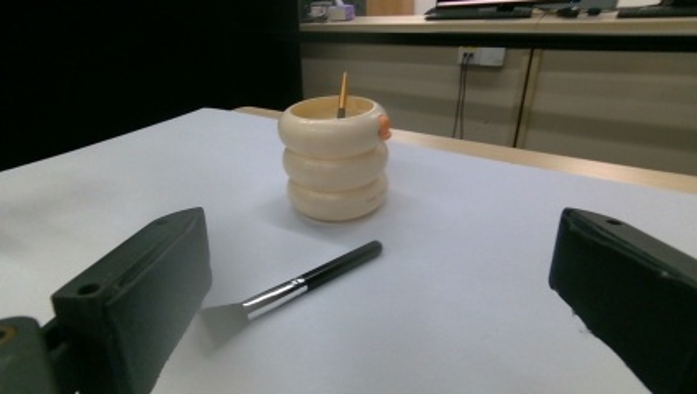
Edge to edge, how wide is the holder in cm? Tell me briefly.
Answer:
To grasp the holder, the gripper must open about 9.5 centimeters.
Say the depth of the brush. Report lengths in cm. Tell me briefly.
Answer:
The depth of the brush is 25.3 centimeters.
